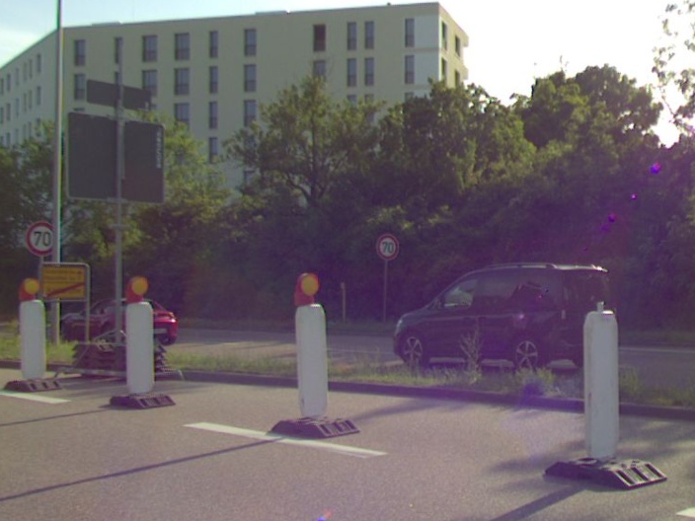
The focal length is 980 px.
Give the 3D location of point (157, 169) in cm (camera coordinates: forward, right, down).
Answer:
(1661, -291, -141)

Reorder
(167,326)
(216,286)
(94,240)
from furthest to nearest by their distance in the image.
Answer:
(94,240) > (216,286) > (167,326)

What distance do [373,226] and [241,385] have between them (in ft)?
62.8

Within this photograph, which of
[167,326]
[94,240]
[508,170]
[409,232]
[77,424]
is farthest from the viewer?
[94,240]

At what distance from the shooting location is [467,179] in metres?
37.1

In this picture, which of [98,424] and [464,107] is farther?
[464,107]

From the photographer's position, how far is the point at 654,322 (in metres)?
15.3

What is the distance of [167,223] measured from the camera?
46852 mm

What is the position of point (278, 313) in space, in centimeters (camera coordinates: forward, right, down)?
(3681, -232, 185)

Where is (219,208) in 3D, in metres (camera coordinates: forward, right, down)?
(45.59, -5.38, -2.24)

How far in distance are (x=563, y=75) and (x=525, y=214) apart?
95.8 ft

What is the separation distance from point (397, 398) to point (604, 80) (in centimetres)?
4741

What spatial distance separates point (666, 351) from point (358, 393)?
18.1 feet

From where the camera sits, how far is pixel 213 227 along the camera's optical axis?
4463 cm

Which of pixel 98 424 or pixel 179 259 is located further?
pixel 179 259

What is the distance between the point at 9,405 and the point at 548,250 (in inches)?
776

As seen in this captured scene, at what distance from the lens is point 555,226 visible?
30759 mm

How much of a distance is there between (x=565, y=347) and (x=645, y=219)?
13119mm

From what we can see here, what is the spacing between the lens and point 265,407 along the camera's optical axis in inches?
471

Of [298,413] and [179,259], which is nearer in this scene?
[298,413]

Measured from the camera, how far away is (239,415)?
36.7ft

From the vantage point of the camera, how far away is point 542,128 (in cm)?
5097

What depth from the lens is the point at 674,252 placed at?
25983mm
